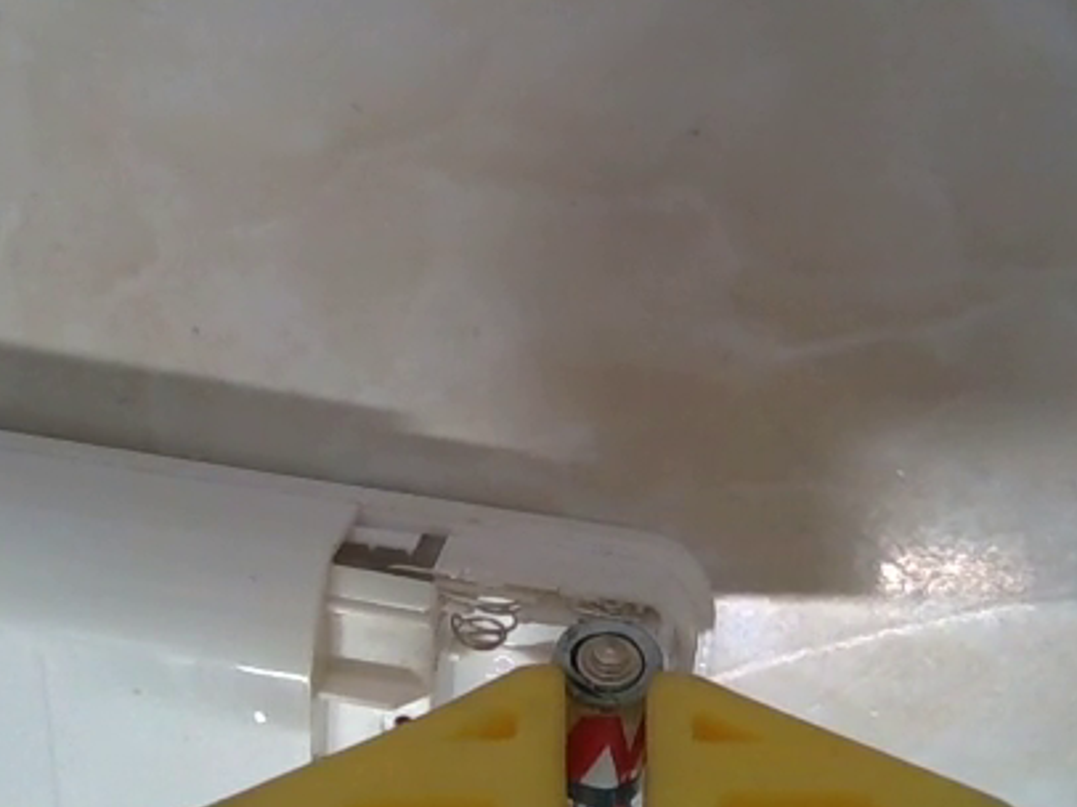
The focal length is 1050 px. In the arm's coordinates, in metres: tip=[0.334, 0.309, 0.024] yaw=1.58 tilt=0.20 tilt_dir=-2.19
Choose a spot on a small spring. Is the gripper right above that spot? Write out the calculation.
Small spring: at (486, 619)
Spot straight below the gripper: (631, 621)
Error right in the picture ≈ -0.012 m
Error up in the picture ≈ 0.008 m
Picture right, in the arm's axes = (cos(yaw), sin(yaw)) = (cos(1.58), sin(1.58)) = (-0.009, 1.000)
Picture up, in the arm's axes = (-sin(yaw), cos(yaw)) = (-1.000, -0.009)
Move = error right · picture right + error up · picture up = -0.012 · (-0.009, 1.000) + 0.008 · (-1.000, -0.009) = (-0.008, -0.012) m
Goal = tip + move = (0.334, 0.309) + (-0.008, -0.012) = (0.326, 0.297) m
Distance to move = √((-0.008)² + (-0.012)²) = 0.014 m
Lined up (within 0.02 m)? 0.014 < 0.02, so yes
